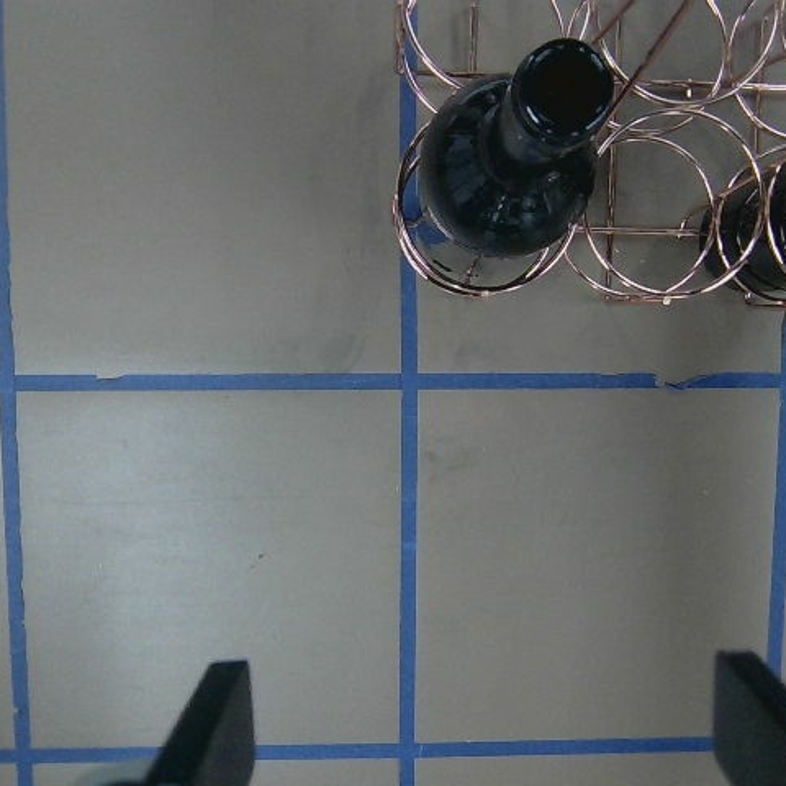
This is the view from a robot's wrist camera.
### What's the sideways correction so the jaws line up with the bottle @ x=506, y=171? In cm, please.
right 1.8cm

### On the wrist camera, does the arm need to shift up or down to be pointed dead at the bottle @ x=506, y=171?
up

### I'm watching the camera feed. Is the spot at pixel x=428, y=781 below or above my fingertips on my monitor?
below

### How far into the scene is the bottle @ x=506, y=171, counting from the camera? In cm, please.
26.8cm

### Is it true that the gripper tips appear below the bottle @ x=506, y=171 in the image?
yes

